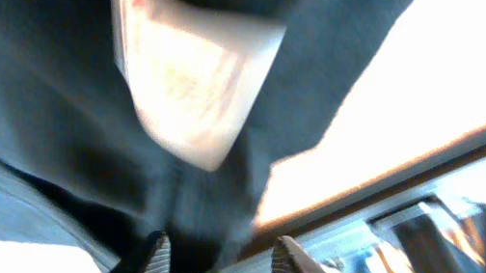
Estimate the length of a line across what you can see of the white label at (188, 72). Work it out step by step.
Physical span ~ 6.6 cm
Opposite edges: (113, 41), (254, 101)
Apparent span = sqrt((254 - 113)**2 + (101 - 41)**2) = 153 px
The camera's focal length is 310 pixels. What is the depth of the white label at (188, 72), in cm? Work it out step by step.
Distance from the camera = focal length * physical span / apparent span = 310 * 6.6 / 153 = 13.4 cm
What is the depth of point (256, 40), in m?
0.124
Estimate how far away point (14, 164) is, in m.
0.168
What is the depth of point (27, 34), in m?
0.118
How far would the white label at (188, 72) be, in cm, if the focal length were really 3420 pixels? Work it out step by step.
Distance from the camera = focal length * physical span / apparent span = 3420 * 6.6 / 153 = 147.5 cm
